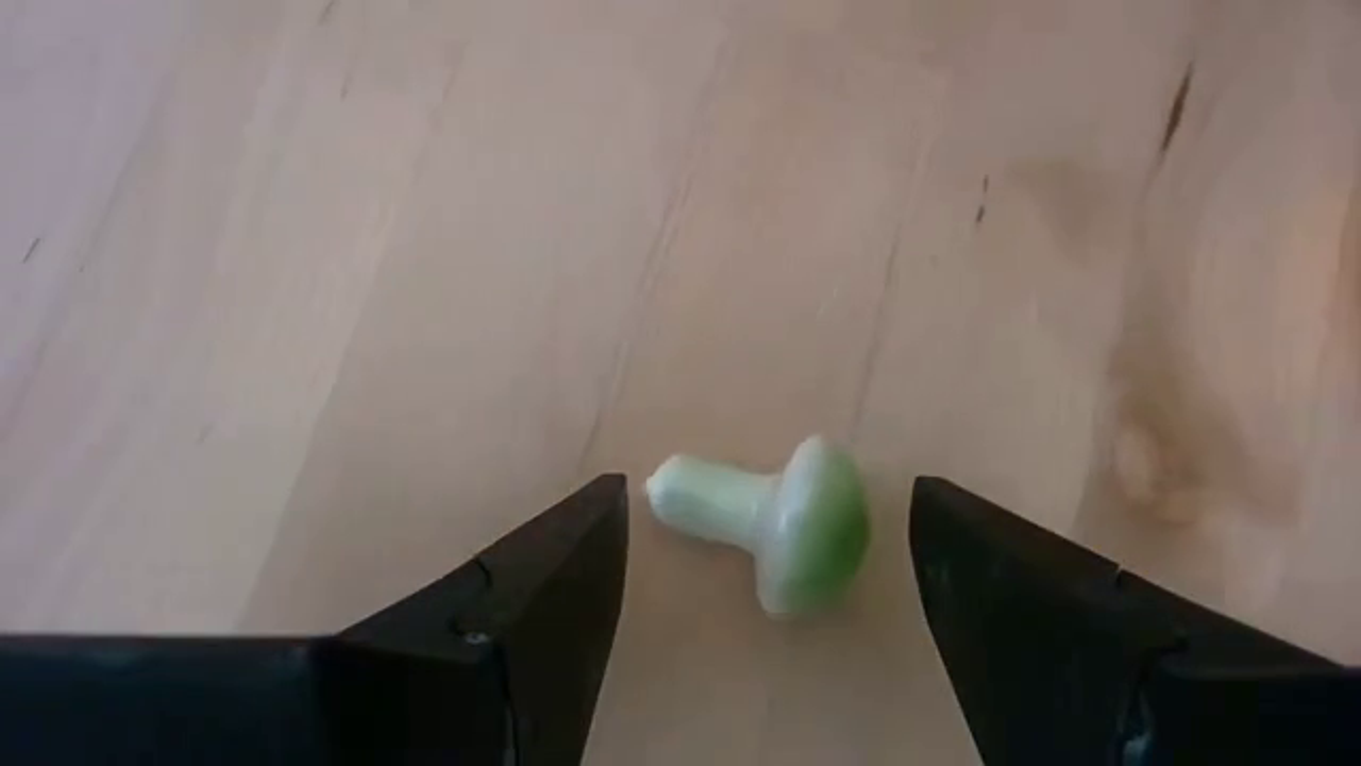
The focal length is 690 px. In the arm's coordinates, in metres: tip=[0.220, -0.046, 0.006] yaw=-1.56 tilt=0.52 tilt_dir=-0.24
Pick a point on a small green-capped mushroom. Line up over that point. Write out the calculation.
Small green-capped mushroom: at (792, 513)
Where the gripper would land: (750, 510)
Offset right in the image: about 0.006 m
Offset up in the image: about 0.000 m
Image right, in the arm's axes = (cos(yaw), sin(yaw)) = (cos(-1.56), sin(-1.56)) = (0.011, -1.000)
Image up, in the arm's axes = (-sin(yaw), cos(yaw)) = (1.000, 0.011)
Move = offset right * image right + offset up * image up = 0.006 * (0.011, -1.000) + 0.000 * (1.000, 0.011) = (0.000, -0.006) m
Goal = tip + move = (0.220, -0.046) + (0.000, -0.006) = (0.220, -0.052) m
Distance to move = sqrt(0.000^2 + (-0.006)^2) = 0.006 m
Lined up to begin with (within 0.02 m)? 0.006 < 0.02, so yes
